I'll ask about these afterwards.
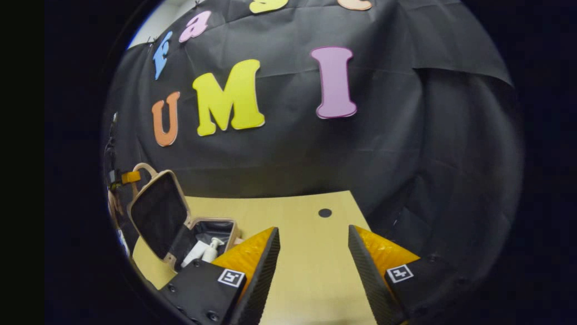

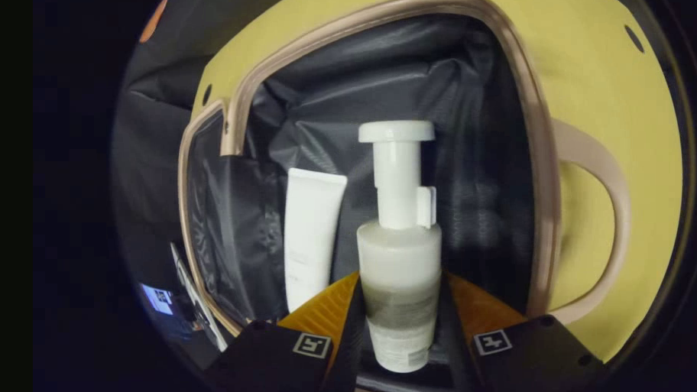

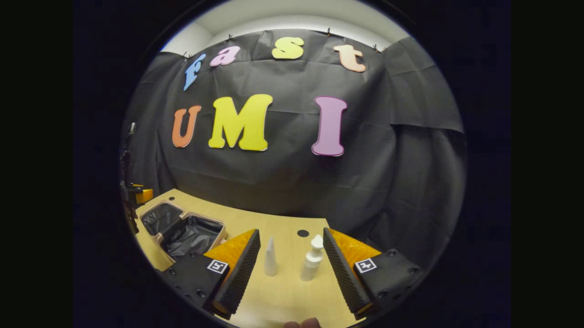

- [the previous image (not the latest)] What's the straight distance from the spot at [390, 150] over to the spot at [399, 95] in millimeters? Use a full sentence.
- distance from the spot at [390, 150] to the spot at [399, 95] is roughly 102 mm
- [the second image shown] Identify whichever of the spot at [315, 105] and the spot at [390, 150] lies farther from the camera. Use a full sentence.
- Of the spot at [315, 105] and the spot at [390, 150], the one sitting further away is the spot at [315, 105].
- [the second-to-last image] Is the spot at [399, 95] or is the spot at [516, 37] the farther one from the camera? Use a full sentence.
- Between the spot at [399, 95] and the spot at [516, 37], the one lying at greater depth is the spot at [399, 95].
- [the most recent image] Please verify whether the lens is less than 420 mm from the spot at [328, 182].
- No
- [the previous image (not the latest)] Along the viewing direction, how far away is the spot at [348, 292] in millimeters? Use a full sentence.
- The estimated depth of the spot at [348, 292] from the camera is 113 mm.
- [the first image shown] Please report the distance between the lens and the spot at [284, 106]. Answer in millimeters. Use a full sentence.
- Relative to the camera, the spot at [284, 106] sits at a depth of 719 mm.
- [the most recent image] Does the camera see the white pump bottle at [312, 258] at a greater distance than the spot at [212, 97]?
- No
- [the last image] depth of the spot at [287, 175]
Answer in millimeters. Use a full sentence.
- The camera sees the spot at [287, 175] at a depth of 785 mm.
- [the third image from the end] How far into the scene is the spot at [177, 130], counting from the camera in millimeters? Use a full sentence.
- In camera coordinates, the spot at [177, 130] has a depth of 798 mm.
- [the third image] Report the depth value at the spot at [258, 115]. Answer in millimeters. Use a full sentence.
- The spot at [258, 115] appears at a camera distance of 716 mm.
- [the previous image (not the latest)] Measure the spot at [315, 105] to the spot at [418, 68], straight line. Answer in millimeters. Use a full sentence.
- The spot at [315, 105] and the spot at [418, 68] sit about 110 mm from each other.
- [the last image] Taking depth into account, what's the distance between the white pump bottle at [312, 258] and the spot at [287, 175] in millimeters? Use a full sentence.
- As the crow flies, the white pump bottle at [312, 258] to the spot at [287, 175] is 525 mm.
